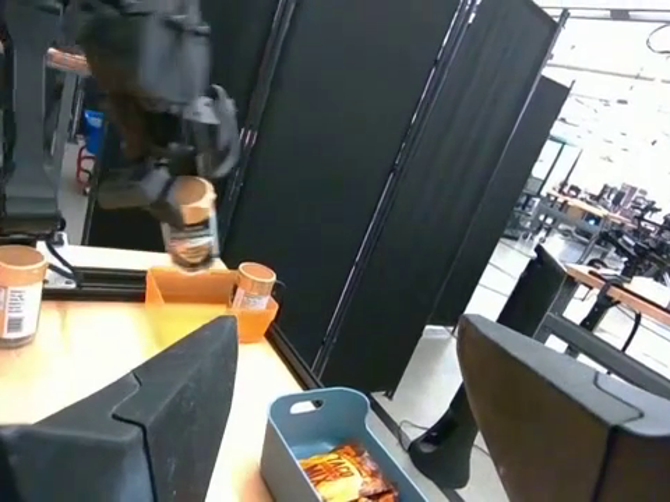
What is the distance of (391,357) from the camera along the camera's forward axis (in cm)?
215.1

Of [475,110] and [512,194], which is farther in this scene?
[512,194]

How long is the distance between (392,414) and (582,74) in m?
4.20

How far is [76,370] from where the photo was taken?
51.7 cm

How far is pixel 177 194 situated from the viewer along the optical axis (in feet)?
1.44

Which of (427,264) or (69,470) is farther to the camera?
(427,264)

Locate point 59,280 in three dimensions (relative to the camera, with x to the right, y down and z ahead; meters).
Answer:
(-0.406, 0.044, 0.630)

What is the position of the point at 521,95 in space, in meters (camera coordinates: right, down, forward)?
(0.726, -0.610, 1.819)

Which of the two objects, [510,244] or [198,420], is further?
[510,244]

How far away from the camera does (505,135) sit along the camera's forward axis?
187.8cm

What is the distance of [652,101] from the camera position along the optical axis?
4270 millimetres

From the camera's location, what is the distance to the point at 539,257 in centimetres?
165.9

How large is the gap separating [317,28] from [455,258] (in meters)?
1.18

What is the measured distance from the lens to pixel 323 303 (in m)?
1.76

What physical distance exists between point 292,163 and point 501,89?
87.9cm

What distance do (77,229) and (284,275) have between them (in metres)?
1.41

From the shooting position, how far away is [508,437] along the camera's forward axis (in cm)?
8.4
